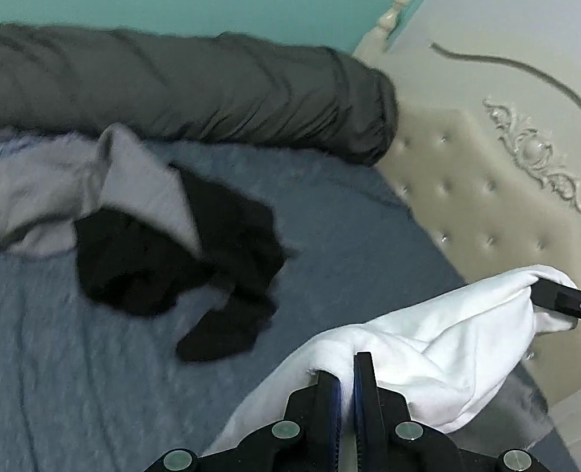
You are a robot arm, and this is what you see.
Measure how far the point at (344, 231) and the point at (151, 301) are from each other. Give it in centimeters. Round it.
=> approx. 50 cm
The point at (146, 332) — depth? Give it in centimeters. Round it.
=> approx. 46 cm
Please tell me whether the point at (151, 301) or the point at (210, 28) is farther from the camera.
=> the point at (210, 28)
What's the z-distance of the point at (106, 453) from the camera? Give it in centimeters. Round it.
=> approx. 32 cm
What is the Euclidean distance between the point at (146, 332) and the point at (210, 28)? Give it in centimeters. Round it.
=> approx. 86 cm
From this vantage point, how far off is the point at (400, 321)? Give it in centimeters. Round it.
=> approx. 16 cm
